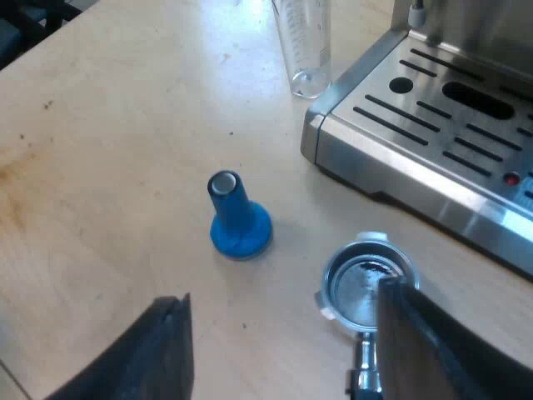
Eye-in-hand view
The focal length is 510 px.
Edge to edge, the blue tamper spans 4.4 centimetres.
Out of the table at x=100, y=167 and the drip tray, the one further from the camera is the table.
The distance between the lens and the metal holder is 33.0 centimetres.
